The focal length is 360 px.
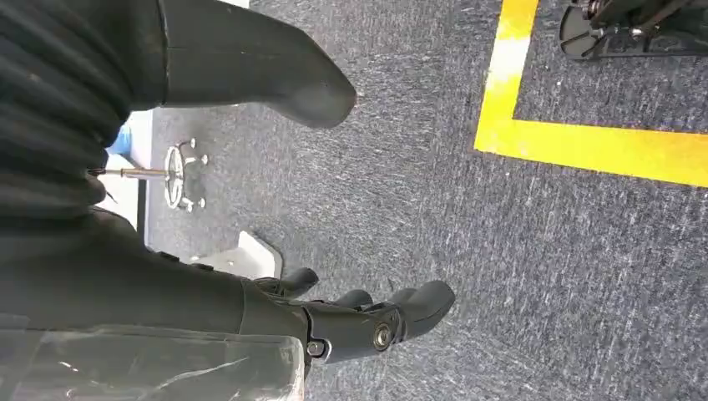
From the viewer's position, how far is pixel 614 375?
0.504 m

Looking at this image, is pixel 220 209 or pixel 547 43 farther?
pixel 220 209

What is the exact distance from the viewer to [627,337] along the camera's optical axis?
0.491 meters

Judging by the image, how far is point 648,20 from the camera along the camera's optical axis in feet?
1.298

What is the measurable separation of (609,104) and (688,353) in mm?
334

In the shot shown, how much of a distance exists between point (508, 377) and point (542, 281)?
18.5 centimetres

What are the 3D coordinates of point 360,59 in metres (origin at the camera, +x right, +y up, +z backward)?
(0.013, 0.334, -0.840)

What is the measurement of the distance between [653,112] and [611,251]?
191 millimetres

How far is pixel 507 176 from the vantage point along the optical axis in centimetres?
60.6

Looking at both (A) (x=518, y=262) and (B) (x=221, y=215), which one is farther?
(B) (x=221, y=215)

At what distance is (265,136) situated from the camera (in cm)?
117.0

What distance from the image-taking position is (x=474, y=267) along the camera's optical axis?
658 mm

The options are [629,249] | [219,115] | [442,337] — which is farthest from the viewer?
[219,115]

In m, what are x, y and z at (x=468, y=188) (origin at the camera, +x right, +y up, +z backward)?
(0.209, 0.027, -0.660)

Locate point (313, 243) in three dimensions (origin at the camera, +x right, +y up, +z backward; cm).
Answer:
(-11.6, -11.4, -101.9)

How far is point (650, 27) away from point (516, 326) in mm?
457

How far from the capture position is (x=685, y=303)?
44.7cm

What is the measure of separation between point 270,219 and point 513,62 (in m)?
0.844

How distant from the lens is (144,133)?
7.425 ft

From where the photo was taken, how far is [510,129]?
598 millimetres

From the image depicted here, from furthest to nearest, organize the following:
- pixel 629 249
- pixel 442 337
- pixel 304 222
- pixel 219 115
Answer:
pixel 219 115
pixel 304 222
pixel 442 337
pixel 629 249

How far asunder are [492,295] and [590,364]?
6.65 inches

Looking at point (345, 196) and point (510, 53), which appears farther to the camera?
point (345, 196)
